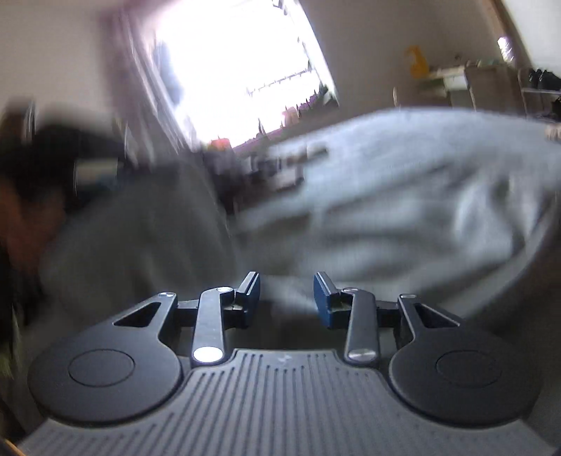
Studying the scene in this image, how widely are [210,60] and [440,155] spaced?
2766 millimetres

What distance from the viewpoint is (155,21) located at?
2027mm

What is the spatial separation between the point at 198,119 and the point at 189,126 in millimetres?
191

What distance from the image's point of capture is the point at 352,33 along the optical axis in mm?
1829

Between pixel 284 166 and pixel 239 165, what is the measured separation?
14.7 cm

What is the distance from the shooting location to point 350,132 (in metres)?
1.133

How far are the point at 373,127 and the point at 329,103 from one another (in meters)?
1.388

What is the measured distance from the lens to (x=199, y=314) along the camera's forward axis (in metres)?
0.075

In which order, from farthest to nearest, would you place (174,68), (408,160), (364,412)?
1. (174,68)
2. (408,160)
3. (364,412)

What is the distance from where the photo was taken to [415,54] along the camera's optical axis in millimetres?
1666

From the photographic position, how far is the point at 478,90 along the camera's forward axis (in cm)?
118.1

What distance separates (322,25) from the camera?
1850mm

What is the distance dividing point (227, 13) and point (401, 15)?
69.74 inches

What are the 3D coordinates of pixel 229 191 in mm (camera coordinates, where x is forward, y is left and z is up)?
(645, 140, 63)

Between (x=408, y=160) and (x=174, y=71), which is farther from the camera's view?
(x=174, y=71)

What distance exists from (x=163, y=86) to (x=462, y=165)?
8.723 feet

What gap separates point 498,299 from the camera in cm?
11.6

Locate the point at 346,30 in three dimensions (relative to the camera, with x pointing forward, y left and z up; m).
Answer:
(1.831, -0.538, 1.633)

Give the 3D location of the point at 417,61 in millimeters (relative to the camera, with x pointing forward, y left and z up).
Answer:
(1693, -1094, 1285)

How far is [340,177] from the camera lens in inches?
20.58

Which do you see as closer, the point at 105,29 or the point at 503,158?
the point at 503,158

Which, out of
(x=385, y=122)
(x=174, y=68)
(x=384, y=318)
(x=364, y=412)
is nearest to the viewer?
(x=364, y=412)

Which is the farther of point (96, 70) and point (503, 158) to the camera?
point (96, 70)
